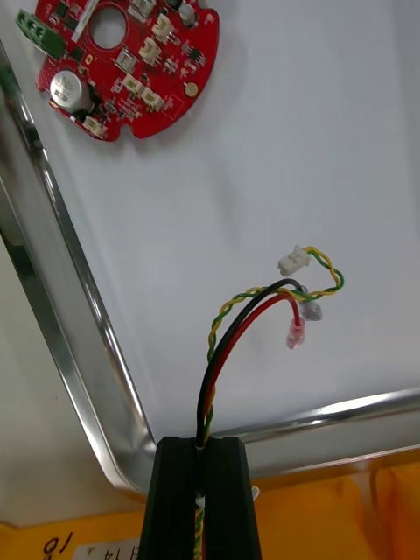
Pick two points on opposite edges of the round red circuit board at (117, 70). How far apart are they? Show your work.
Physical size ≈ 8.5 cm
Edge pixels: (41, 70), (210, 70)
Size in pixels = 210 − 41 = 169 px
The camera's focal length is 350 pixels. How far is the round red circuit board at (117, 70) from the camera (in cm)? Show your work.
Distance from the camera = focal length × physical size ÷ size in pixels = 350 × 8.5 ÷ 169 = 17.6 cm
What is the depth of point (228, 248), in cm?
19.6
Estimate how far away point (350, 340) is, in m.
0.208
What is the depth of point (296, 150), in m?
0.181
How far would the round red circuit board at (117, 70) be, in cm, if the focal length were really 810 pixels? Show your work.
Distance from the camera = focal length × physical size ÷ size in pixels = 810 × 8.5 ÷ 169 = 40.7 cm
